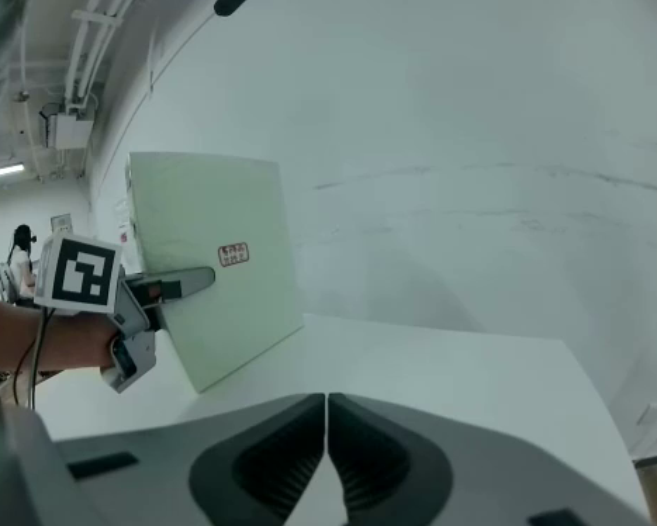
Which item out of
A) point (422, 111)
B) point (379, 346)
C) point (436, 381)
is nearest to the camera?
point (436, 381)

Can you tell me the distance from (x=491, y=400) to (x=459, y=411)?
4.8 cm

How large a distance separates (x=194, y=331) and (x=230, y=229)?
0.149 m

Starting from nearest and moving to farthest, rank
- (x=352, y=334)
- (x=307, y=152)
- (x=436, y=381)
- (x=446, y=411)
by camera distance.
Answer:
(x=446, y=411)
(x=436, y=381)
(x=352, y=334)
(x=307, y=152)

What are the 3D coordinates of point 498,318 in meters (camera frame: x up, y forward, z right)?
(-0.130, 0.447, 0.435)

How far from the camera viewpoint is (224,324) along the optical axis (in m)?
0.283

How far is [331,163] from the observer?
58.3 centimetres

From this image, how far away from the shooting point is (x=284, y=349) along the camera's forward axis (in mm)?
351

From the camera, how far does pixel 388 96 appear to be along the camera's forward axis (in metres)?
0.470

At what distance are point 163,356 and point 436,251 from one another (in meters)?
0.666

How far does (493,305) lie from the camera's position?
0.452 metres

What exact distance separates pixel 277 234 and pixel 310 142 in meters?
0.394

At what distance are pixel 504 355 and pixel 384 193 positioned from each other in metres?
0.440

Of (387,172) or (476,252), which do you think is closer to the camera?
(476,252)

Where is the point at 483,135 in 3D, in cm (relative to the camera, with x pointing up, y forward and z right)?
(29.8, 39.4, 34.9)

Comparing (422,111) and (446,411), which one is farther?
(422,111)

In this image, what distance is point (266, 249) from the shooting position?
340 millimetres

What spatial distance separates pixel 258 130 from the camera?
67.4 cm

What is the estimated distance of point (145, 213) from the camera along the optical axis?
19.7 centimetres

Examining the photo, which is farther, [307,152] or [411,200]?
[307,152]

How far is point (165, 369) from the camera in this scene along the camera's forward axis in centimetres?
30.2

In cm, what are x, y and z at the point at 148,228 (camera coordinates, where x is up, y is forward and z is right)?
(4.5, 20.1, -20.6)

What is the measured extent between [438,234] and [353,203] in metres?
0.234
